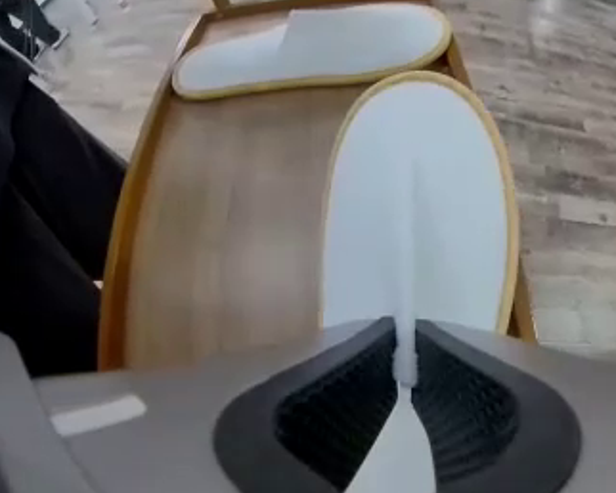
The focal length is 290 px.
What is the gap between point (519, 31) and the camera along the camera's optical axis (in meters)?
0.874

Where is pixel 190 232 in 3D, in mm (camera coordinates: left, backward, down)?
(86, -221, -8)

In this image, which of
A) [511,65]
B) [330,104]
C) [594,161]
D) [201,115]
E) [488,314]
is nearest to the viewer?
[488,314]

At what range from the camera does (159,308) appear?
21.4cm

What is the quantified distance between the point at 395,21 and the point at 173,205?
25.2 centimetres

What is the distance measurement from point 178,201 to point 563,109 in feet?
4.227

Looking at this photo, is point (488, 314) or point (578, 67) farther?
point (578, 67)

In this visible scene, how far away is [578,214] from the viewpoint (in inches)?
26.42

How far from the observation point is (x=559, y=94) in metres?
0.759

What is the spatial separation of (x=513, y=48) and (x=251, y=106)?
4.450 ft

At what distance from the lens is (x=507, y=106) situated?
82.1 centimetres

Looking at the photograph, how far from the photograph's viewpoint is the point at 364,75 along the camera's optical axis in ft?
0.706

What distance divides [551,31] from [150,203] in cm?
174.4

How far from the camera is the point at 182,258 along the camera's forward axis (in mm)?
216

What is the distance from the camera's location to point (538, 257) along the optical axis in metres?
0.699

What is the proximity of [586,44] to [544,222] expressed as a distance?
3.635 ft

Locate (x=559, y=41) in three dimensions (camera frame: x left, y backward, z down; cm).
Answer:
(-116.9, -79.7, -97.4)

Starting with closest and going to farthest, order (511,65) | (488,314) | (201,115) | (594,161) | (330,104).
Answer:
(488,314), (330,104), (201,115), (594,161), (511,65)

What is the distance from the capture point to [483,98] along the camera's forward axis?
0.859 meters

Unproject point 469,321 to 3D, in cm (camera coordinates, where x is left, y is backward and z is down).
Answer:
(-5.8, -9.9, 3.1)

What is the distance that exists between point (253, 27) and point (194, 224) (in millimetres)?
233

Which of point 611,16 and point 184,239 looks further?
point 611,16

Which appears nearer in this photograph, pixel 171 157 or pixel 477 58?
pixel 171 157
